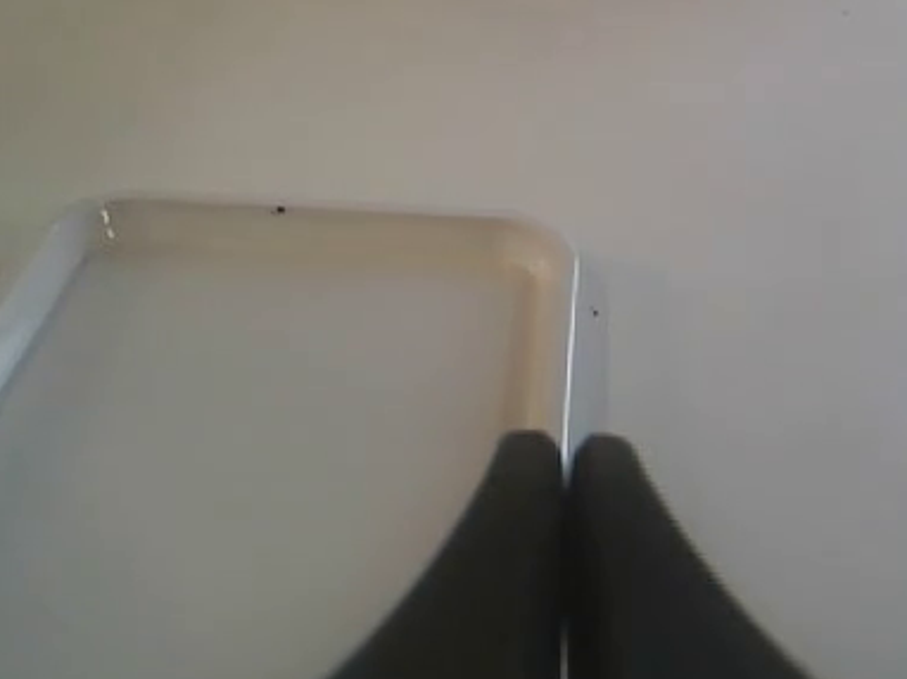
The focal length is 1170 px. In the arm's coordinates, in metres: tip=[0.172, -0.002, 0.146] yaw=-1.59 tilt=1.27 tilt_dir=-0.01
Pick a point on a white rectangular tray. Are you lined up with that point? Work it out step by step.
White rectangular tray: pixel (295, 219)
Where the gripper would land if it went straight down: below the image
Gap right in the image ≈ -0.091 m
Gap up in the image ≈ 0.257 m
Image right, in the arm's axes = (cos(yaw), sin(yaw)) = (cos(-1.59), sin(-1.59)) = (-0.019, -1.000)
Image up, in the arm's axes = (-sin(yaw), cos(yaw)) = (1.000, -0.019)
Move = gap right × image right + gap up × image up = -0.091 × (-0.019, -1.000) + 0.257 × (1.000, -0.019) = (0.259, 0.086) m
Goal = tip + move = (0.172, -0.002) + (0.259, 0.086) = (0.431, 0.084) m
Length of the move = √(0.259² + 0.086²) = 0.273 m
Lined up (within 0.02 m)? 0.273 ≥ 0.02, so no
